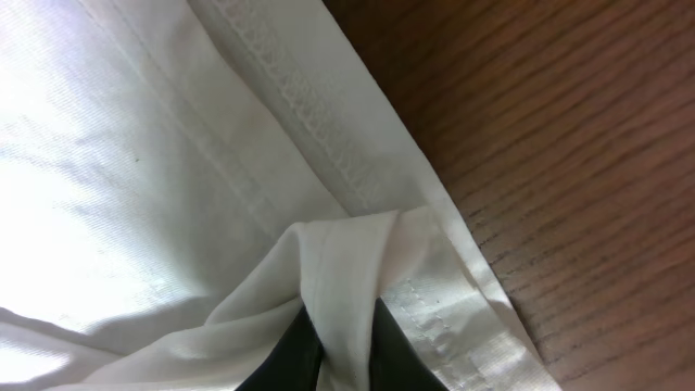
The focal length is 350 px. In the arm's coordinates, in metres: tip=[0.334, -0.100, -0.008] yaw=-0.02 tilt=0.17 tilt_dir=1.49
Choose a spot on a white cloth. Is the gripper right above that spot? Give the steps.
White cloth: pixel (165, 168)
Where the gripper would land: (343, 323)
Error right in the image ≈ -0.043 m
Error up in the image ≈ 0.042 m
Image right, in the arm's axes = (cos(yaw), sin(yaw)) = (cos(-0.02), sin(-0.02)) = (1.000, -0.020)
Image up, in the arm's axes = (-sin(yaw), cos(yaw)) = (0.020, 1.000)
Move = error right × image right + error up × image up = -0.043 × (1.000, -0.020) + 0.042 × (0.020, 1.000) = (-0.042, 0.043) m
Goal = tip + move = (0.334, -0.100) + (-0.042, 0.043) = (0.292, -0.057) m
Distance to move = √((-0.042)² + 0.043²) = 0.060 m
Lined up (within 0.02 m)? 0.060 ≥ 0.02, so no
